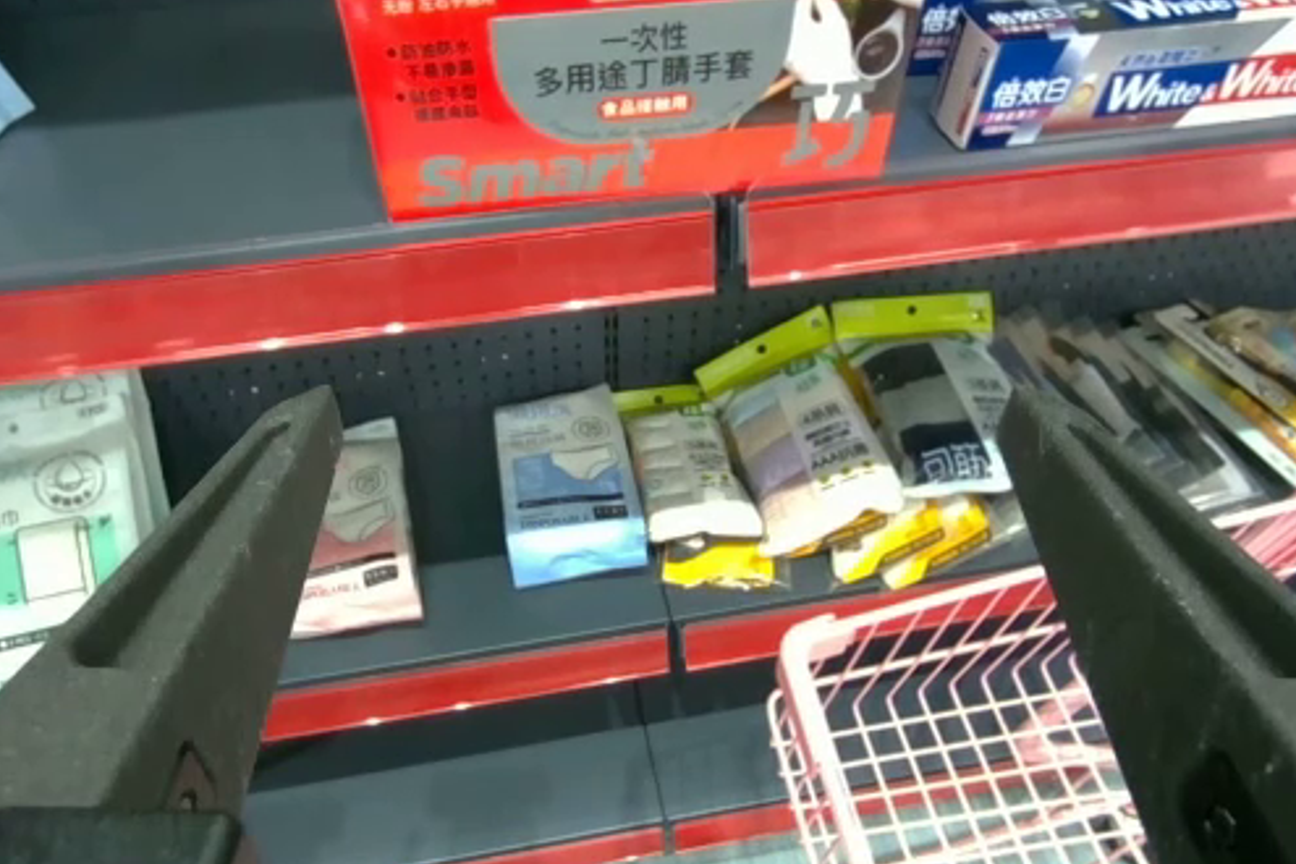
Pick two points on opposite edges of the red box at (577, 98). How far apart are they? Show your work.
Actual size ~ 22.4 cm
Edge pixels: (362, 98), (896, 98)
Size in pixels = 896 - 362 = 534 px
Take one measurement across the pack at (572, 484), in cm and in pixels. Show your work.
Actual size ~ 11.4 cm
Edge pixels: (502, 498), (631, 474)
Size in pixels = sqrt((631 - 502)**2 + (498 - 474)**2) = 131 px
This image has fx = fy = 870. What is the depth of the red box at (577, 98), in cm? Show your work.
Depth = focal length * actual size / size in pixels = 870 * 22.4 / 534 = 36.5 cm
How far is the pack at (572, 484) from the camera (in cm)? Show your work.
Depth = focal length * actual size / size in pixels = 870 * 11.4 / 131 = 75.7 cm
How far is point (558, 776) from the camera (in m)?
1.03
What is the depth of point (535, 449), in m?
0.78
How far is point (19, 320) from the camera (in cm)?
37.1
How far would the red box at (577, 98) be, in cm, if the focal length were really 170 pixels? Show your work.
Depth = focal length * actual size / size in pixels = 170 * 22.4 / 534 = 7.1 cm
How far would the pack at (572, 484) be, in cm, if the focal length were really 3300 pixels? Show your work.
Depth = focal length * actual size / size in pixels = 3300 * 11.4 / 131 = 287.2 cm
